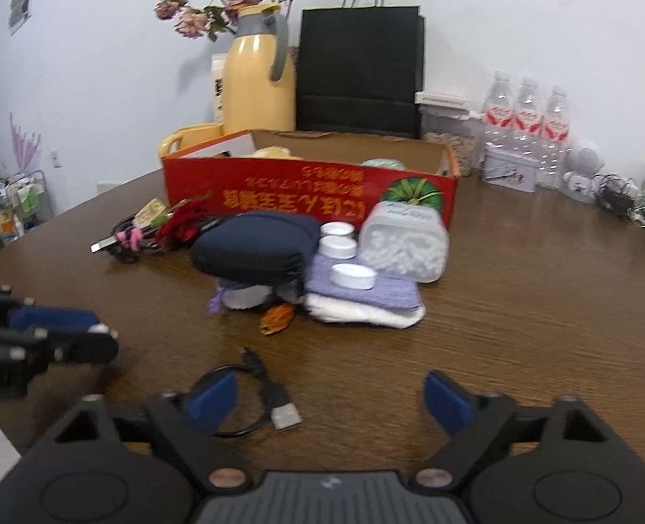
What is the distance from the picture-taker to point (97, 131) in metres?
1.107

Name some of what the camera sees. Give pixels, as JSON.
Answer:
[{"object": "short black USB cable", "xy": [265, 390]}]

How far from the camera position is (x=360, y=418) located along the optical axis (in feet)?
0.523

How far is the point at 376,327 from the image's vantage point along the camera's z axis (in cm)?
22.2

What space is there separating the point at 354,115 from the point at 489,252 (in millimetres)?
451

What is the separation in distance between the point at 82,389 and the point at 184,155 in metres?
0.326

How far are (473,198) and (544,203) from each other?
0.157 meters

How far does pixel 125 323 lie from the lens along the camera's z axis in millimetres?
220

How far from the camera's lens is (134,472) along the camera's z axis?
0.160 ft

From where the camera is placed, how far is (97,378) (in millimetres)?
173

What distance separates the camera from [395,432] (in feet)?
0.496

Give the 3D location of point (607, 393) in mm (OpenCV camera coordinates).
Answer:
(184, 80, 158)

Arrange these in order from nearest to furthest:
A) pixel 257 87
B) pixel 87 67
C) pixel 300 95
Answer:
pixel 257 87
pixel 300 95
pixel 87 67

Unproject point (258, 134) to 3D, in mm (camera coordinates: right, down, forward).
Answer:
(-108, -217, 563)

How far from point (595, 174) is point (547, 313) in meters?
0.550

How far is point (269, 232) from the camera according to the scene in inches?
8.68

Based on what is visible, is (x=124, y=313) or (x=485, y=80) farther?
(x=485, y=80)

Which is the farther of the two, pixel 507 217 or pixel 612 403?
pixel 507 217
